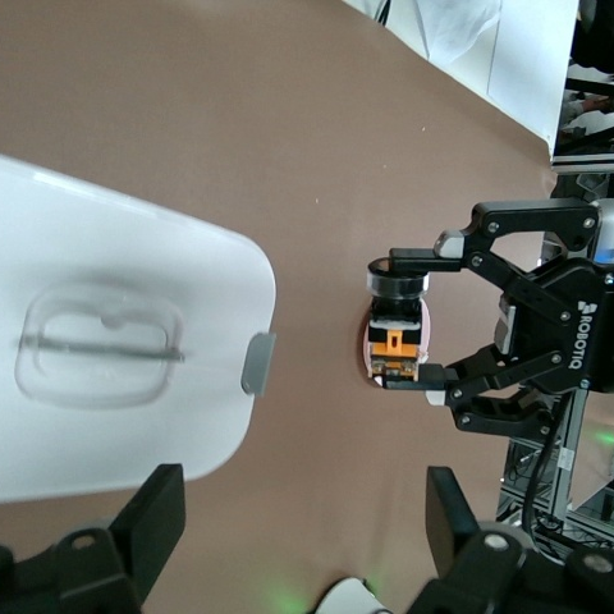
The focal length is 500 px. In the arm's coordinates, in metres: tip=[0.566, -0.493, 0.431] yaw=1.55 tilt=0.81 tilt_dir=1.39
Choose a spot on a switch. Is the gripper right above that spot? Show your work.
Switch: at (393, 335)
Spot straight below the gripper: (42, 350)
Gap right in the picture ≈ 0.116 m
Gap up in the picture ≈ 0.025 m
Picture right, in the arm's axes = (cos(yaw), sin(yaw)) = (cos(1.55), sin(1.55)) = (0.021, 1.000)
Picture up, in the arm's axes = (-sin(yaw), cos(yaw)) = (-1.000, 0.021)
Move = gap right × picture right + gap up × picture up = 0.116 × (0.021, 1.000) + 0.025 × (-1.000, 0.021) = (-0.023, 0.117) m
New position = tip + move = (0.566, -0.493) + (-0.023, 0.117) = (0.543, -0.376) m
Length of the move = √((-0.023)² + 0.117²) = 0.119 m
Lined up (within 0.02 m)? 0.119 ≥ 0.02, so no
